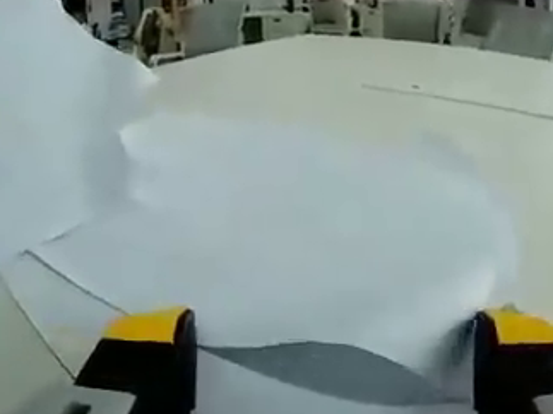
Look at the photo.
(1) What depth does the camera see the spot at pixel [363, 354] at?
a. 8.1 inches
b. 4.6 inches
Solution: b.
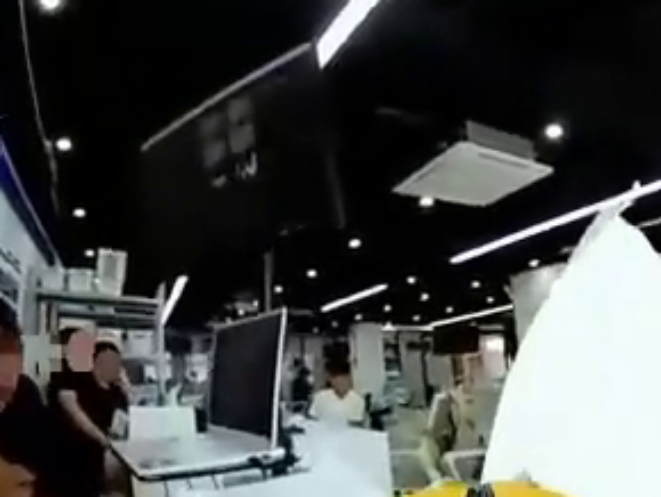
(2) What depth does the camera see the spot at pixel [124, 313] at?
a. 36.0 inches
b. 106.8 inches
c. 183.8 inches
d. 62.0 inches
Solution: c.
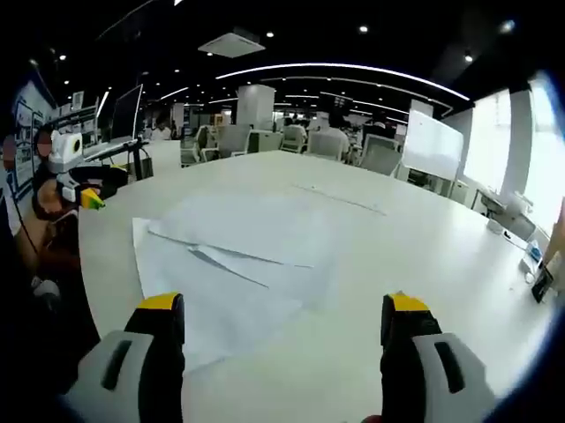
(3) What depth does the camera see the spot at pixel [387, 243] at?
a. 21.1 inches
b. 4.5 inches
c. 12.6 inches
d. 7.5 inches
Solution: c.
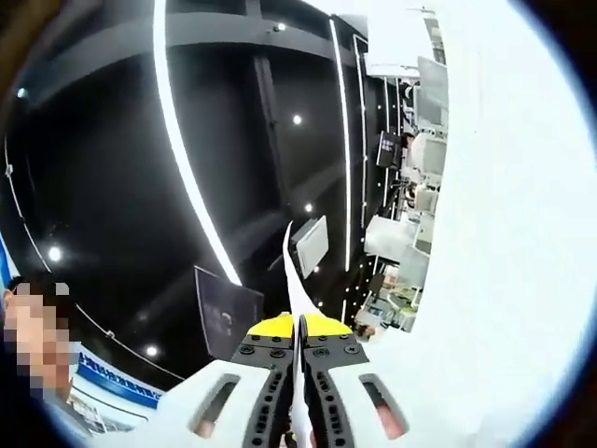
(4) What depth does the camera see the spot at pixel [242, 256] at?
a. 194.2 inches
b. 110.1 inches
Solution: b.
